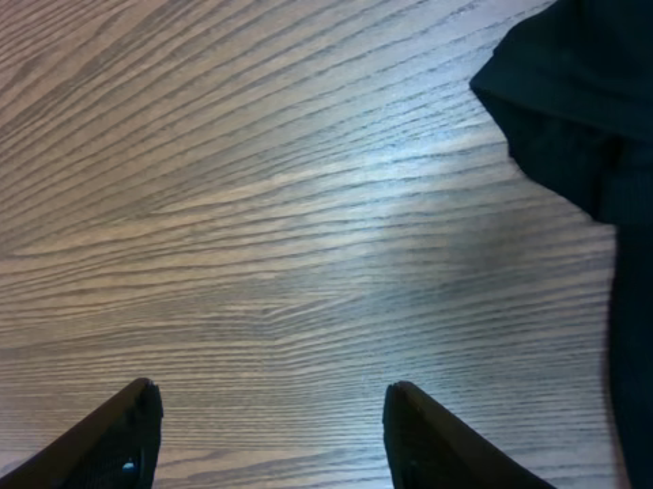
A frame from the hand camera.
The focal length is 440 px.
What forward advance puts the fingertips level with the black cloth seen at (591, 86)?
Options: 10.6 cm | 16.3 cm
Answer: 10.6 cm
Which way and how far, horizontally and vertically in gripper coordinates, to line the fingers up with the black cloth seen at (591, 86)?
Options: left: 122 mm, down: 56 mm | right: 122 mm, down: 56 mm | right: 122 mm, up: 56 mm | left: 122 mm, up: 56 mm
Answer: right: 122 mm, up: 56 mm
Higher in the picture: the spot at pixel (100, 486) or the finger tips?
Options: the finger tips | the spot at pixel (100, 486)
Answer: the finger tips
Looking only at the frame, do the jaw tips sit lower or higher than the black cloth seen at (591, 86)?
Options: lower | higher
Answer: lower
